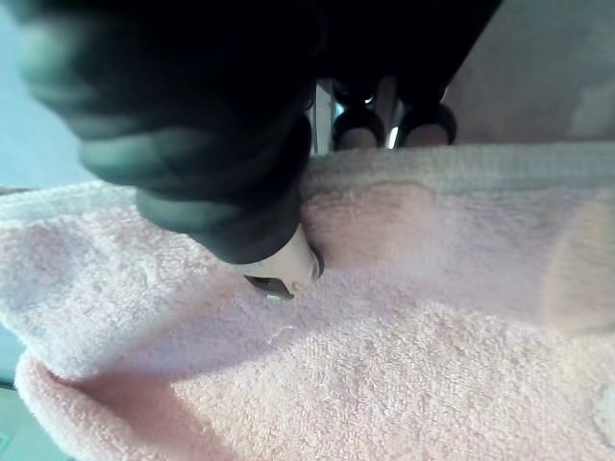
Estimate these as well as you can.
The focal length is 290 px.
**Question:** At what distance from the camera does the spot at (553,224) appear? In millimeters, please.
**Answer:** 117 millimeters or so.

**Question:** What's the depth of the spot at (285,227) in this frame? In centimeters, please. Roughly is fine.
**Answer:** The spot at (285,227) sits about 8 centimeters away.

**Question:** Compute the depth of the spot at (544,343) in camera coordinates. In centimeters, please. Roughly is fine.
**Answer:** Roughly 13 centimeters from the viewpoint.

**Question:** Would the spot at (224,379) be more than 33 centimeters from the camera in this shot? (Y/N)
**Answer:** N

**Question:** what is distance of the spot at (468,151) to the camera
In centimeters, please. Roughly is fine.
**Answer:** It's 11 centimeters away.

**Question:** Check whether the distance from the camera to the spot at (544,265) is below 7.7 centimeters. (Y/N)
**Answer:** N

